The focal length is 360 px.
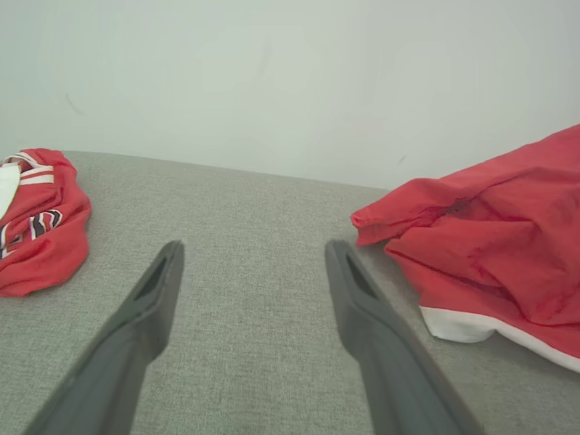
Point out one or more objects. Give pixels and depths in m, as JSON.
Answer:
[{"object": "red garment", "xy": [539, 233], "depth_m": 0.255}]

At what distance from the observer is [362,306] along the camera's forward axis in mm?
81

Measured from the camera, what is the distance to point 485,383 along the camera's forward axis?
227mm

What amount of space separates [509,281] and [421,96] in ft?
1.45

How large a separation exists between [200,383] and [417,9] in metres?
0.60

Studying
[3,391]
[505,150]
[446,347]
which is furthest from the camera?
[505,150]

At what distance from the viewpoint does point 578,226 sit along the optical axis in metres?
0.26

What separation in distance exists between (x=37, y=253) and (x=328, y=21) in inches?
20.60

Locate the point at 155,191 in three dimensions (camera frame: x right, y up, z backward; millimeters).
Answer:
(-145, 29, -370)

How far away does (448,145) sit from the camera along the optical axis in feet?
2.17

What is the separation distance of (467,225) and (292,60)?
42.1 cm

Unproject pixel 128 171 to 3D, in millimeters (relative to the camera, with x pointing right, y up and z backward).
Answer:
(-198, 58, -415)

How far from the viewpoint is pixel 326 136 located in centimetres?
64.0

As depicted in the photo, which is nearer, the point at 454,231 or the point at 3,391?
the point at 3,391

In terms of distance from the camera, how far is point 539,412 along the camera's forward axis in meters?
0.22

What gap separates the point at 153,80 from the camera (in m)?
0.57

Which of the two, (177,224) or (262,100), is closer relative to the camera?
(177,224)

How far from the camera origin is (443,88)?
2.024 feet
